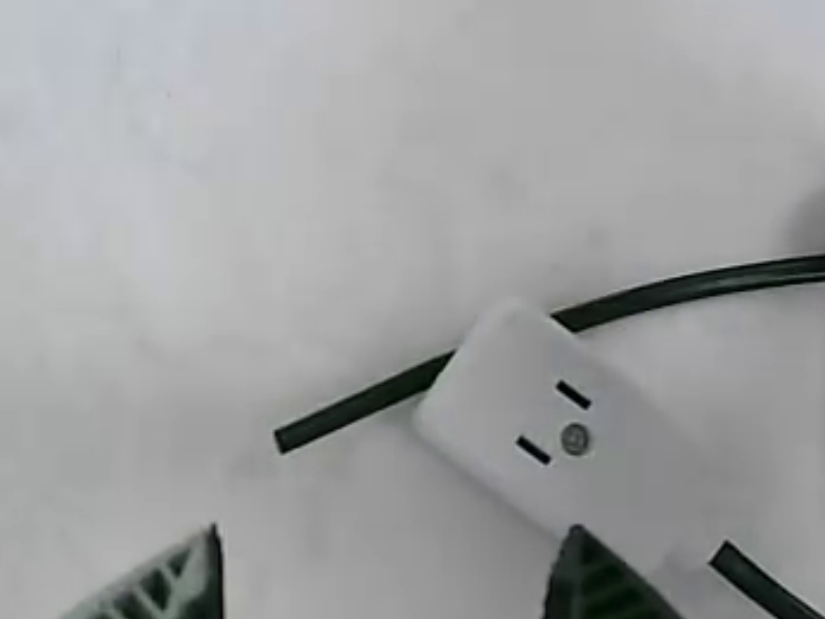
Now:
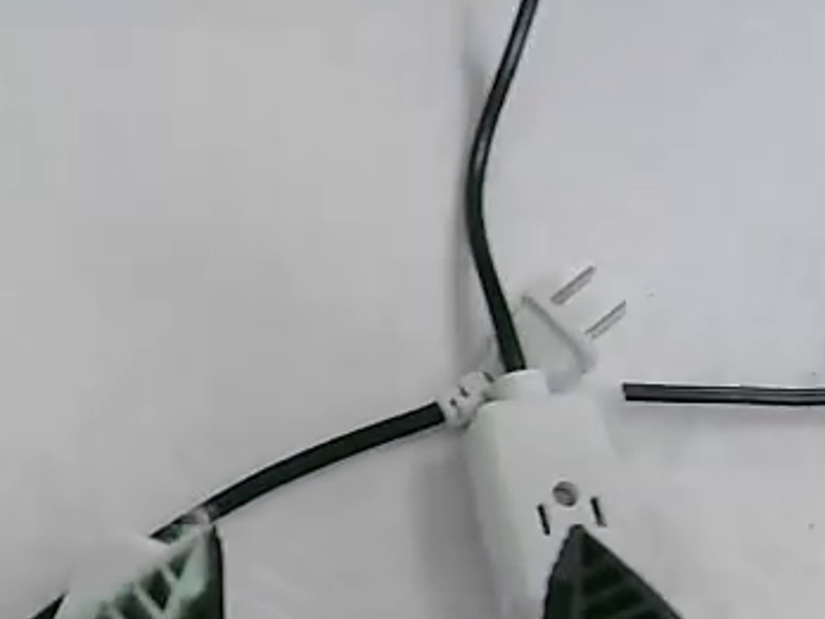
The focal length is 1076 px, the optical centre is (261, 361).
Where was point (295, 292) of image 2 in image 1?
[749, 82]
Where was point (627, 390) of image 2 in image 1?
out of view
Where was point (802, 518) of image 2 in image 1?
out of view
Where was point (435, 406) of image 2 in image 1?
out of view
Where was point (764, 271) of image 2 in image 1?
out of view
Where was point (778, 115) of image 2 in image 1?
out of view
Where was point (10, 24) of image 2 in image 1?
out of view
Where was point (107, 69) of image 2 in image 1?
out of view
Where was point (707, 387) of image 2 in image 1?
out of view
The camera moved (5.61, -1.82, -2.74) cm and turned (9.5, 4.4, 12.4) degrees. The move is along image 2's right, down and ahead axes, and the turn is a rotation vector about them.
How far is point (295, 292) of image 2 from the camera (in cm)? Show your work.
Same point in image 1: (749, 82)
Lens distortion: small
Without the rotation = (749, 82) rotated by (-9.5, -4.4, -12.4) degrees = (591, 188)
Shift in x = 591 − 295 = 296 px
Pixels from centre = 591 − 261 = 330 px
Depth = (focal length × move right − pixels from centre × move ahead) / shift = (1076 × 5.61 − 330 × (-2.74)) / 296 = (6036.36 − (-904.2)) / 296 = 6940.56 / 296 = 23.4 cm
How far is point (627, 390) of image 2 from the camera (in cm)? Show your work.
Same point in image 1: out of view, so can't triangulate
Estimated depth ≈ 23.1 cm
